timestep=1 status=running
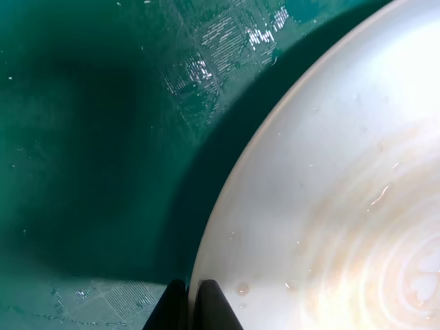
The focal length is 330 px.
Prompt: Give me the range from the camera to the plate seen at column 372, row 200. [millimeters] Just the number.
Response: 101

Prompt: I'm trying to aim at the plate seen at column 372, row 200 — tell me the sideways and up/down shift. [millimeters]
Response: 57 to the right, 22 up

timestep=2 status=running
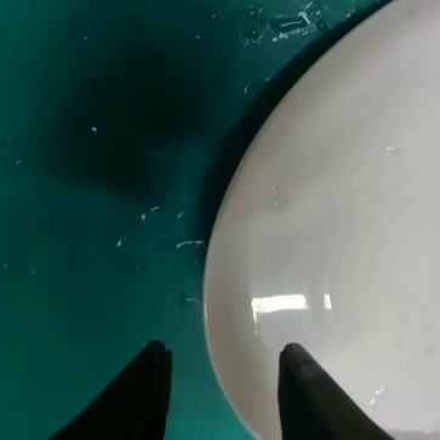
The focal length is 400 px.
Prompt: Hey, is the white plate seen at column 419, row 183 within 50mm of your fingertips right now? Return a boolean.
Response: False

